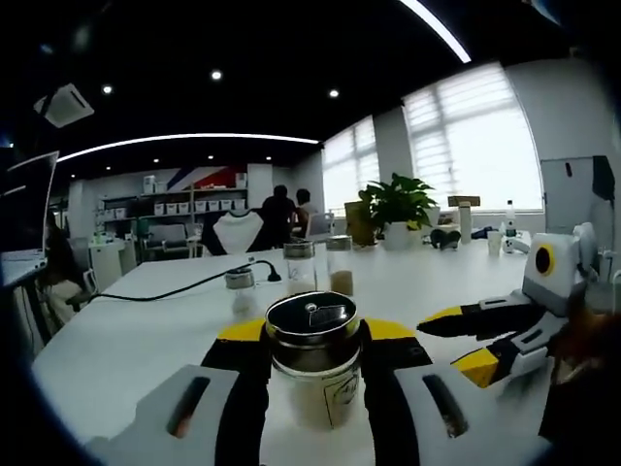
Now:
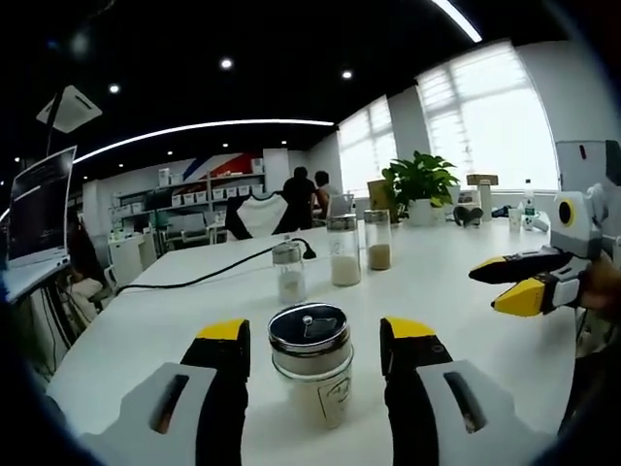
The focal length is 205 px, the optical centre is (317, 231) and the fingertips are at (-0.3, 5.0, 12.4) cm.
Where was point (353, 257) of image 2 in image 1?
[311, 284]
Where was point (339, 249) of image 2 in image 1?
[296, 276]
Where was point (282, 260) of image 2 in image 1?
[236, 285]
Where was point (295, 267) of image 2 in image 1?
[247, 292]
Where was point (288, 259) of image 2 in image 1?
[240, 284]
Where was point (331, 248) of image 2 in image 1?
[289, 273]
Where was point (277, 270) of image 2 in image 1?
[230, 294]
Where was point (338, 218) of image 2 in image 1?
[294, 246]
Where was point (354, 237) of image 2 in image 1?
[311, 264]
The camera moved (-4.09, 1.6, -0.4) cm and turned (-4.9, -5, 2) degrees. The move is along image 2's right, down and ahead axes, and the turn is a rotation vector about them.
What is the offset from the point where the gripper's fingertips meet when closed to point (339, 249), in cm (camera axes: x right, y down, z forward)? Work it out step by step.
Same point in image 1: (296, 276)
Lens distortion: small
Without the rotation = (296, 276) rotated by (4.9, 5, -2) degrees = (315, 258)
Shift in x = 315 − 339 = -24 px
Pixels from centre = 315 − 317 = -2 px
Depth = (focal length × move right − pixels from centre × move ahead) ÷ shift = (205 × (-4.09) − (-2) × (-0.4)) ÷ (-24) = (-838.45 − 0.8) ÷ (-24) = -839.25 ÷ (-24) = 35.0 cm
Right of the camera = (x − centre x) × depth ÷ focal length = (339 − 317) × 35.0 ÷ 205 = 3.8 cm
Down from the camera = (y − centre y) × depth ÷ focal length = (249 − 231) × 35.0 ÷ 205 = 3.1 cm
From the fingertips = (right, down, depth) − fingertips = (3.8, 3.1, 35.0) − (-0.3, 5.0, 12.4) = (4.1, -1.9, 22.6) cm
If I closed now, would that point be between the fingertips? no
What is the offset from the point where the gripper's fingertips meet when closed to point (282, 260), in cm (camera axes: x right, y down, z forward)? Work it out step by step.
Same point in image 1: (236, 285)
Lens distortion: too large to triangulate
Depth by eye ≈ 29.3 cm
Right of the camera ≈ -5.0 cm
Down from the camera ≈ 4.3 cm
From the fingertips = (right, down, depth) − fingertips = (-5.0, 4.3, 29.3) − (-0.3, 5.0, 12.4) = (-4.7, -0.7, 16.9) cm
If I closed now, would that point be between the fingertips? no
